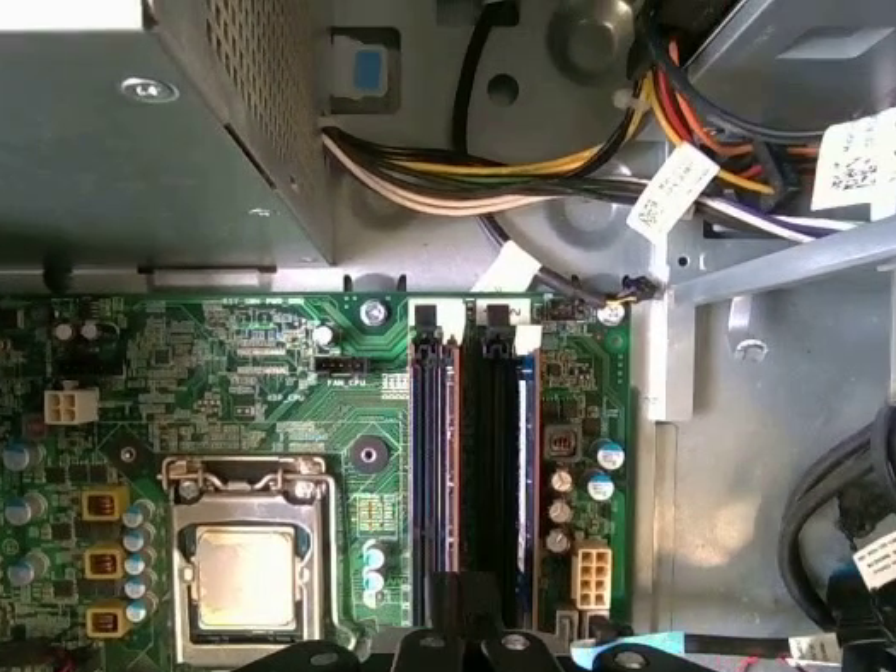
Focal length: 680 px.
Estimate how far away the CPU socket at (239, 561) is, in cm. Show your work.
Real size ≈ 5.1 cm
Edges: (174, 563), (337, 559)
Apparent size = √((337 − 174)² + (563 − 559)²) = 163 px
Distance from the camera = focal length × real size / apparent size = 680 × 5.1 / 163 = 21.3 cm
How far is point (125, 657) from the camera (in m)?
0.214
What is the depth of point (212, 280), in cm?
21.0
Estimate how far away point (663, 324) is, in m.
0.211
